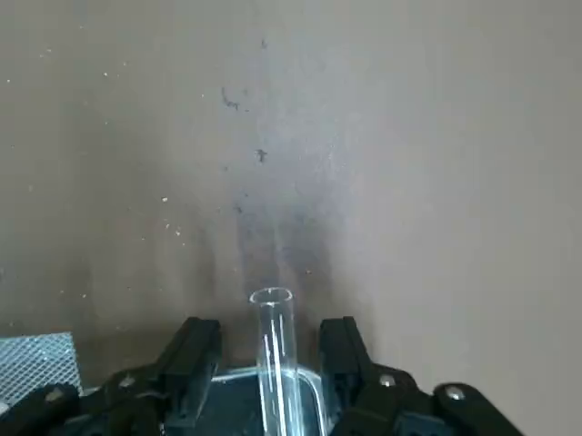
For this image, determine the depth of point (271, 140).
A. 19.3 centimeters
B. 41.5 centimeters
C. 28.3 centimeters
A
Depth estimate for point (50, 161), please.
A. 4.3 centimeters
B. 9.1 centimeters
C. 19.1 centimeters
C
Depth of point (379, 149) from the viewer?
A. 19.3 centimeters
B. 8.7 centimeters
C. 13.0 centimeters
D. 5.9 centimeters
A
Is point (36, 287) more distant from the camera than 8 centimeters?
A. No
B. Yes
B
